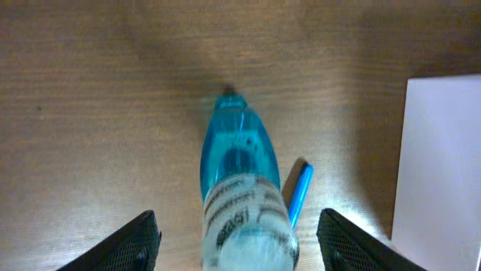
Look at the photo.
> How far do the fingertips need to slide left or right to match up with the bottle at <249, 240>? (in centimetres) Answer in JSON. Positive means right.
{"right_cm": 0.4}
